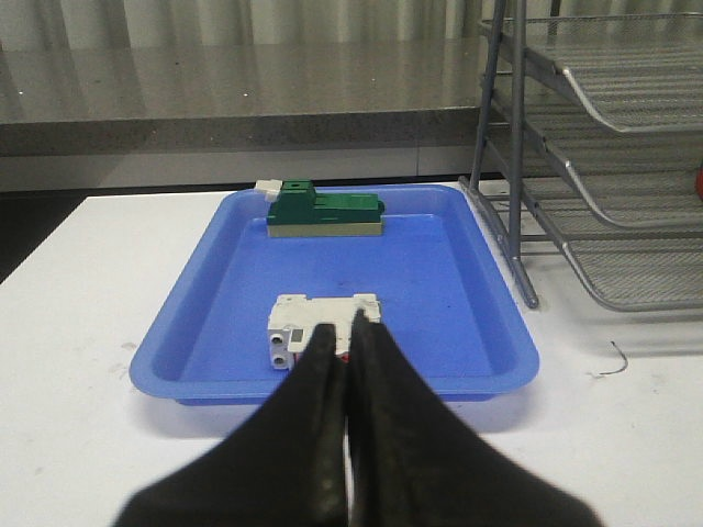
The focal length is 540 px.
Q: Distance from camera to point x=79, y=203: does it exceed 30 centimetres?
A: yes
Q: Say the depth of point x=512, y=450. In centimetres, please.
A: 31.5 centimetres
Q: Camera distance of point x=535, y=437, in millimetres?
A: 323 millimetres
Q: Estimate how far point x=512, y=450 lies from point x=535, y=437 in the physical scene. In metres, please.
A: 0.018 metres
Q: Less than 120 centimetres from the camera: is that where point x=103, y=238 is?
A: yes
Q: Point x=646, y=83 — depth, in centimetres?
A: 45.2 centimetres
